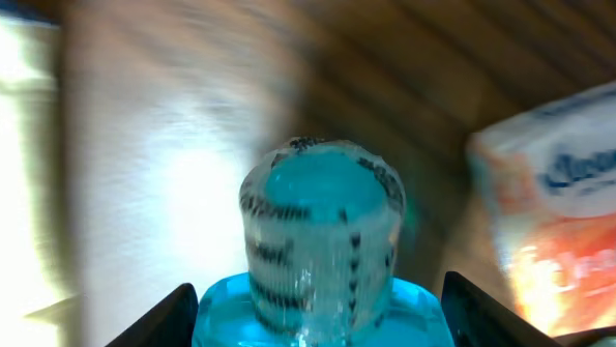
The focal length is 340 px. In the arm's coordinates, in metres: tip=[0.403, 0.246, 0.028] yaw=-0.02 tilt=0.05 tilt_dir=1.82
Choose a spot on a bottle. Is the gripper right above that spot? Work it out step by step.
Bottle: at (314, 314)
Where the gripper would land: (314, 239)
Gap right in the picture ~ 0.001 m
Gap up in the picture ~ 0.018 m, ignoring height (the point only appears below the landing spot because of the viewpoint)
Picture right, in the arm's axes = (cos(yaw), sin(yaw)) = (cos(-0.02), sin(-0.02)) = (1.000, -0.020)
Picture up, in the arm's axes = (-sin(yaw), cos(yaw)) = (0.020, 1.000)
Move = gap right * picture right + gap up * picture up = 0.001 * (1.000, -0.020) + 0.018 * (0.020, 1.000) = (0.001, 0.018) m
Goal = tip + move = (0.403, 0.246) + (0.001, 0.018) = (0.404, 0.264) m
Distance to move = sqrt(0.001**2 + 0.018**2) = 0.018 m
Lined up (within 0.02 m)? 0.018 < 0.02, so yes
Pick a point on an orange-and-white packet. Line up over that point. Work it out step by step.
Orange-and-white packet: at (558, 160)
Where the gripper would land: (314, 239)
Gap right in the picture ~ 0.064 m
Gap up in the picture ~ 0.041 m
Picture right, in the arm's axes = (cos(yaw), sin(yaw)) = (cos(-0.02), sin(-0.02)) = (1.000, -0.020)
Picture up, in the arm's axes = (-sin(yaw), cos(yaw)) = (0.020, 1.000)
Move = gap right * picture right + gap up * picture up = 0.064 * (1.000, -0.020) + 0.041 * (0.020, 1.000) = (0.065, 0.040) m
Goal = tip + move = (0.403, 0.246) + (0.065, 0.040) = (0.468, 0.286) m
Distance to move = sqrt(0.065**2 + 0.040**2) = 0.076 m
Lined up before moving (within 0.02 m)? 0.076 >= 0.02, so no
